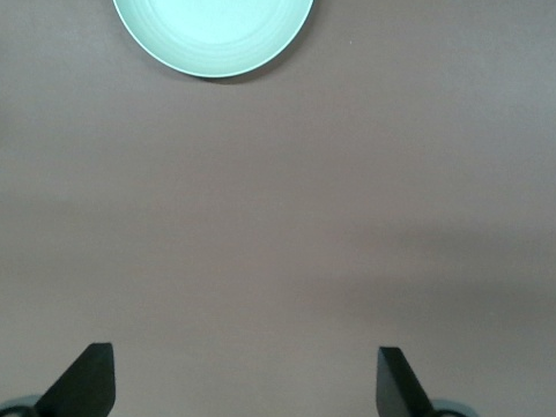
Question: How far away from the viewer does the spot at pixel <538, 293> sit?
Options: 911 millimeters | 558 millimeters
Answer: 558 millimeters

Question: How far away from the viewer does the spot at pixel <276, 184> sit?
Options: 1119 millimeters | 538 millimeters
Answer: 538 millimeters

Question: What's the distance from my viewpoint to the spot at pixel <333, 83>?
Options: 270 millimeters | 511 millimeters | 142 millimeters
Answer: 511 millimeters

